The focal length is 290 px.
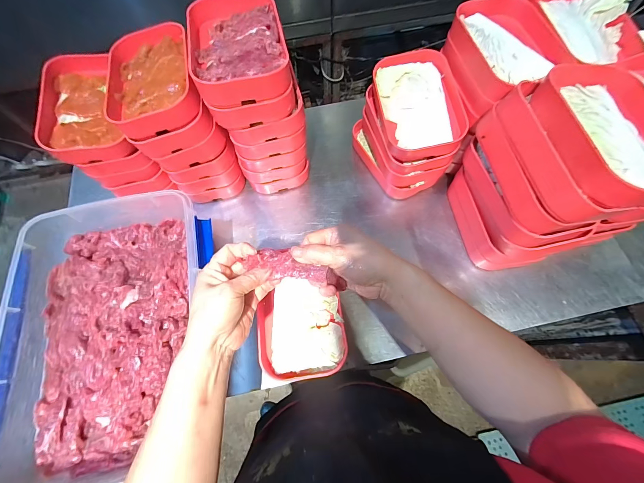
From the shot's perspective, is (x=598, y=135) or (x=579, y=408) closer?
(x=579, y=408)

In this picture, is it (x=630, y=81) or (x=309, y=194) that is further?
(x=309, y=194)

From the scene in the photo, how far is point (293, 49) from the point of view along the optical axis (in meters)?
1.178

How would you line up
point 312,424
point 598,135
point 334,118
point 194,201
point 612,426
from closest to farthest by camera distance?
point 612,426 → point 312,424 → point 598,135 → point 194,201 → point 334,118

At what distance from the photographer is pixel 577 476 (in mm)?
202

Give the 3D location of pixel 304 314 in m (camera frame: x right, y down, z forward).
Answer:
(-0.026, 0.109, 0.431)

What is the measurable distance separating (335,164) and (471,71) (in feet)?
0.907

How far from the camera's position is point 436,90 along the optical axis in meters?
0.482

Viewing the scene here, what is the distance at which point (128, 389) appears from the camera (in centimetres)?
37.8

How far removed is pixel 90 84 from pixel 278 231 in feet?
1.279

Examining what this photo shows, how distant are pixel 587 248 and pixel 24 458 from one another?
2.925 feet

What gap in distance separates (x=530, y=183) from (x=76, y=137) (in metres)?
0.633

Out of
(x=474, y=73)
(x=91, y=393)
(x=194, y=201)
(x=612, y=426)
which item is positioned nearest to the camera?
(x=612, y=426)

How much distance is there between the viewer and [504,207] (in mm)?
386

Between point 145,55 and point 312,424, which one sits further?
point 145,55

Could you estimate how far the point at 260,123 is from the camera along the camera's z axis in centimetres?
40.7

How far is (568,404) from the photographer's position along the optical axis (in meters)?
0.249

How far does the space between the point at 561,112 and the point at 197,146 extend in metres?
0.483

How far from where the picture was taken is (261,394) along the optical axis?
3.807ft

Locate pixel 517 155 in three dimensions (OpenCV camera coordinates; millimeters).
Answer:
(242, -107, 356)

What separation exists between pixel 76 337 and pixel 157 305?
0.109 meters

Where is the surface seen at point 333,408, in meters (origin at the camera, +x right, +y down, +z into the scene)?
(0.013, 0.199, 0.343)

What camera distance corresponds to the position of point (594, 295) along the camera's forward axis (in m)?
0.480
